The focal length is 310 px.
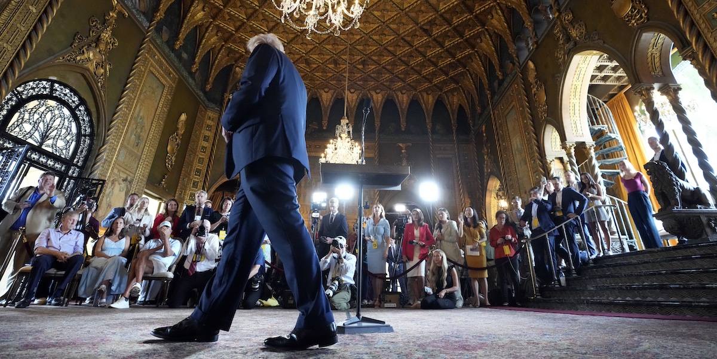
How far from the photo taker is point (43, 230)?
3.88 metres

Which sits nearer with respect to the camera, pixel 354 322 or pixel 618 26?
pixel 354 322

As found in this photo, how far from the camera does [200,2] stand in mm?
9320

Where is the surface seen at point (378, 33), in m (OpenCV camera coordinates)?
(0.69, -5.00, 10.70)

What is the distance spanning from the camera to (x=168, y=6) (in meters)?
8.86

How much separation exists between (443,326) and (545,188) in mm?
4615

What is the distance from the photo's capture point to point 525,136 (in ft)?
28.5

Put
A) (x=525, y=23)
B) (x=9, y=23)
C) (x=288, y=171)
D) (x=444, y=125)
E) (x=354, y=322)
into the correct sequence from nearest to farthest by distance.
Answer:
(x=288, y=171), (x=354, y=322), (x=9, y=23), (x=525, y=23), (x=444, y=125)

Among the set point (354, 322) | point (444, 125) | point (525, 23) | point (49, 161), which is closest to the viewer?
point (354, 322)

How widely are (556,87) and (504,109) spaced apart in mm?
2697

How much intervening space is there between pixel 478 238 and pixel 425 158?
27.5ft

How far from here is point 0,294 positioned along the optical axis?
13.8 feet

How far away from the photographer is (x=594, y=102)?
1020 centimetres

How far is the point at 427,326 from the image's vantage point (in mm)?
1933

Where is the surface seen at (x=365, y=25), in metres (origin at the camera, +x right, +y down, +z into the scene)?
(0.25, -5.09, 10.34)

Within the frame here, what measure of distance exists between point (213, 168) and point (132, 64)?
416cm

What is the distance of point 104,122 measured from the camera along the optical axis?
23.4ft

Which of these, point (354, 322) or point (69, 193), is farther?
point (69, 193)

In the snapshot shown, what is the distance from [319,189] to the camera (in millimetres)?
12289

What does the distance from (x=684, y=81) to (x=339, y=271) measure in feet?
39.3

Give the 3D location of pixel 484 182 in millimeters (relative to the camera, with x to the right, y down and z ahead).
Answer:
(4926, 105, 12180)

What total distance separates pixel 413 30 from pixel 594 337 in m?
10.8
